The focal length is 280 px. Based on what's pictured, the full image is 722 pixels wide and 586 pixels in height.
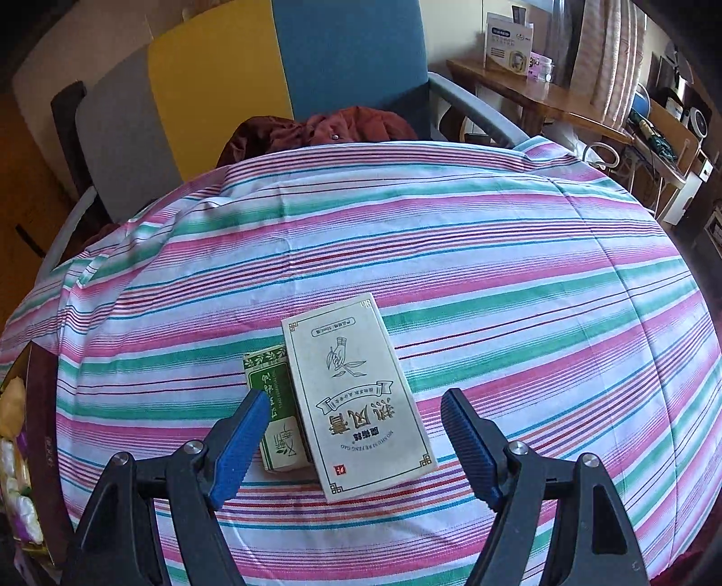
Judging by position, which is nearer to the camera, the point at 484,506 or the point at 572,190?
the point at 484,506

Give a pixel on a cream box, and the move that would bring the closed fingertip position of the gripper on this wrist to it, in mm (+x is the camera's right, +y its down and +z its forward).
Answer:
(357, 397), offset (0, 1, -7)

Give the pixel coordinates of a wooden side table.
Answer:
[542, 95]

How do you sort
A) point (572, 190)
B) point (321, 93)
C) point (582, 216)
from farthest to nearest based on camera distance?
1. point (321, 93)
2. point (572, 190)
3. point (582, 216)

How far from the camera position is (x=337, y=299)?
0.206 m

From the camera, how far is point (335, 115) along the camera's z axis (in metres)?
0.394

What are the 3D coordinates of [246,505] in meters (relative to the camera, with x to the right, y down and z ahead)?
(-0.070, 0.123, 0.138)

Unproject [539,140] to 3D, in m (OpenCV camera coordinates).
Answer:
(0.312, -0.295, 0.320)

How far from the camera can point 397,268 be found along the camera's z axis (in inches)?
8.45

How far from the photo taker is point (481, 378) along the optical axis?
0.167m

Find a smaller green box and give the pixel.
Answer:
(275, 410)

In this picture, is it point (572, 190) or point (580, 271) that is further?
point (572, 190)

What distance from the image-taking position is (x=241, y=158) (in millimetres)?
396

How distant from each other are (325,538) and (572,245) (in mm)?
330

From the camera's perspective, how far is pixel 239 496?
14.1 centimetres

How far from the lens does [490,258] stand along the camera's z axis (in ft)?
0.697

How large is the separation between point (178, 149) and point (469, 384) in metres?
0.892

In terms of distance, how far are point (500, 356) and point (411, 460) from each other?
107 mm

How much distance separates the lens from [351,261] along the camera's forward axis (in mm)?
222

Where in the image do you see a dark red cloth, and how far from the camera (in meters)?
[316, 131], 0.340 meters

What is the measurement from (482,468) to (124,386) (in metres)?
0.272
